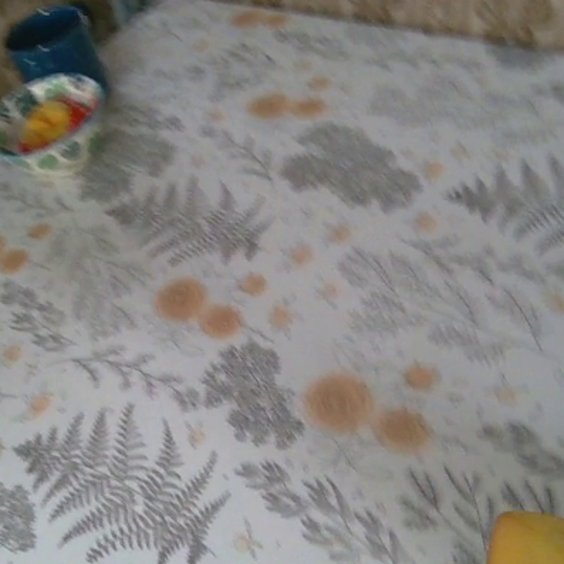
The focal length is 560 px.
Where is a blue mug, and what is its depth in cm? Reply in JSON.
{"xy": [63, 46], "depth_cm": 54.5}
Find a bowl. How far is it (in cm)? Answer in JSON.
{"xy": [66, 155], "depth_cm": 51.3}
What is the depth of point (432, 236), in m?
0.407
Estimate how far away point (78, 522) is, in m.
0.348
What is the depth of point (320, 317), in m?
0.390
